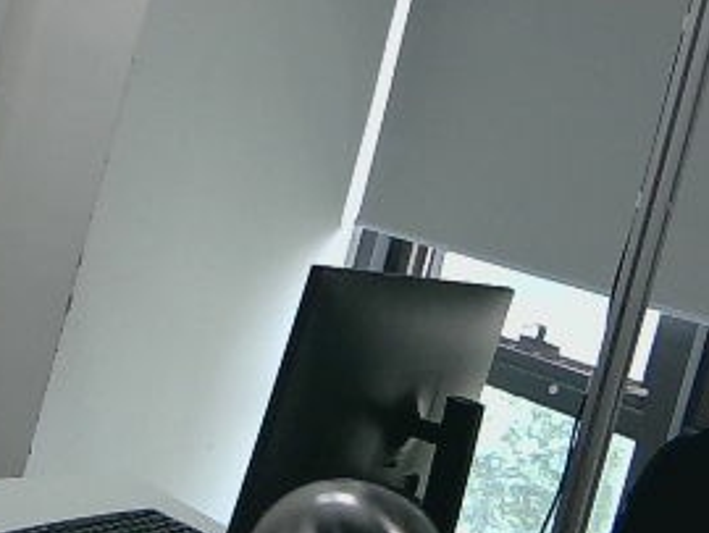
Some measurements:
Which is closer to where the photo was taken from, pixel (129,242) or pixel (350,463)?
pixel (350,463)
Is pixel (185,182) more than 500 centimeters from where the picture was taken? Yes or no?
no
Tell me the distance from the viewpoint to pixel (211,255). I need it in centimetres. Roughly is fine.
270
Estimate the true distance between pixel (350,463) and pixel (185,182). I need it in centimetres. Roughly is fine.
142
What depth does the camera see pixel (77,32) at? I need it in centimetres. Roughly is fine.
243
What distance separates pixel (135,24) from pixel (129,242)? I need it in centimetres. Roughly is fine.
45
